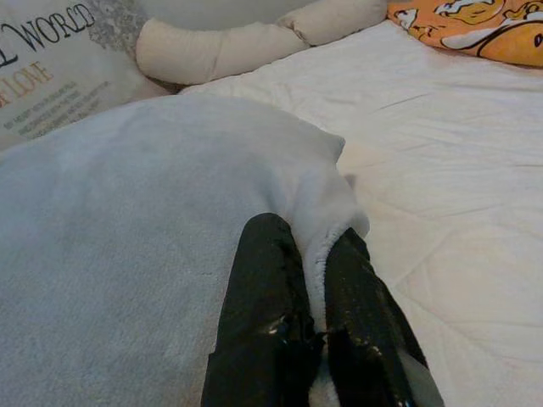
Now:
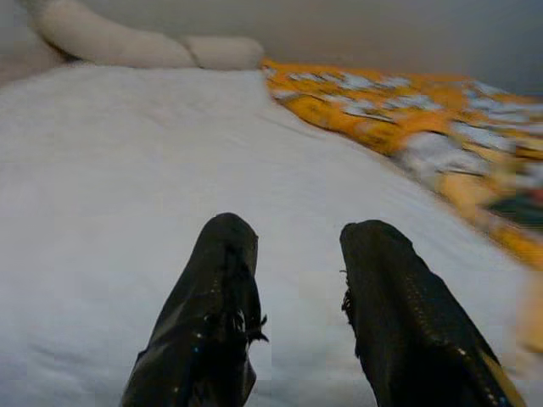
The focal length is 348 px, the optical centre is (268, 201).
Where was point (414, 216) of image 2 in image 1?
out of view
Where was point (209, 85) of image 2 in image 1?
[336, 63]
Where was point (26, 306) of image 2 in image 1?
out of view
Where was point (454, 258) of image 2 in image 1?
out of view
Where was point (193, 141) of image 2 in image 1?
[374, 157]
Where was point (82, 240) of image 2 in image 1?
out of view
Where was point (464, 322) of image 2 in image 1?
on the gripper
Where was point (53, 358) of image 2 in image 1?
out of view
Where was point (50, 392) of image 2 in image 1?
out of view
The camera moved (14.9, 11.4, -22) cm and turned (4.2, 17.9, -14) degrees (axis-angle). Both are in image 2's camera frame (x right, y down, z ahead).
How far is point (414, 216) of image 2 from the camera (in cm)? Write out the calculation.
Match in image 1: out of view, so can't triangulate
Estimated depth ≈ 50.1 cm
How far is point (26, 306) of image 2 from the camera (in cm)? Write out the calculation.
Match in image 1: out of view, so can't triangulate
Estimated depth ≈ 34.0 cm
